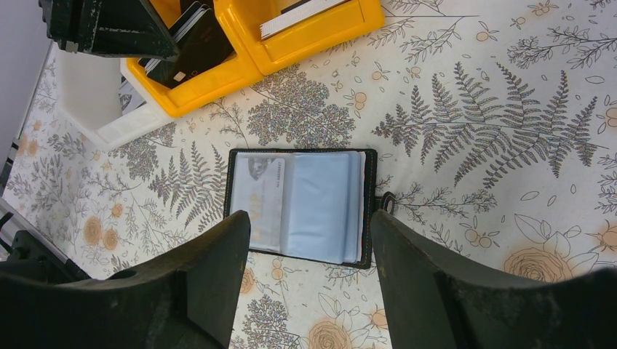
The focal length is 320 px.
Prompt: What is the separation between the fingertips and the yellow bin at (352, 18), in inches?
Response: 7.9 inches

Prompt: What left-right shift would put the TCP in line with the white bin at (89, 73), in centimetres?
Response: 28.8 centimetres left

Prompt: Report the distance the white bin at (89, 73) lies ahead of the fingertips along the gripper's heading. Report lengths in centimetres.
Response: 28.1 centimetres

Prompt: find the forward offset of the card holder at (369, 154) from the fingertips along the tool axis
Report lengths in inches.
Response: 4.3 inches

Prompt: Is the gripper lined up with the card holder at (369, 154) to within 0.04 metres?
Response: no

